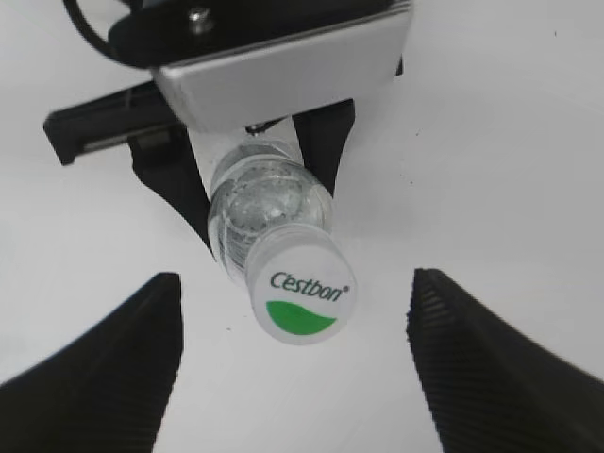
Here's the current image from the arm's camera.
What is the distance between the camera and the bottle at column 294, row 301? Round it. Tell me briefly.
The depth is 13 cm.
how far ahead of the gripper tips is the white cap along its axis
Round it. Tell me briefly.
That'd be 1 cm.
